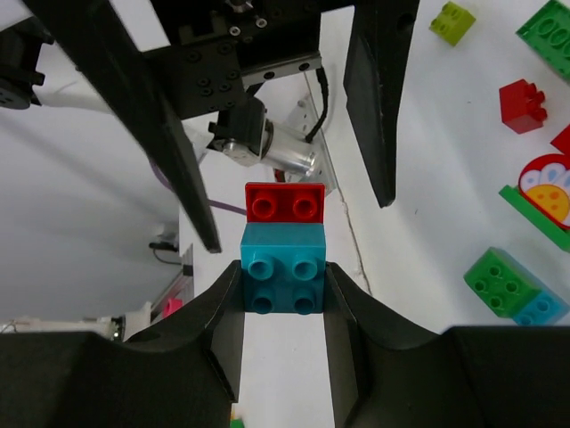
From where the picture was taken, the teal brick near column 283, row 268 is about 5.1 inches away.
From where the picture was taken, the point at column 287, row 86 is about 25.4 inches away.
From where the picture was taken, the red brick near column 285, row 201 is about 5.5 inches away.
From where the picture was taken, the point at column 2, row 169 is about 37.7 inches away.
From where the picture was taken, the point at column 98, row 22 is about 4.5 inches away.
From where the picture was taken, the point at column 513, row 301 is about 9.7 inches away.
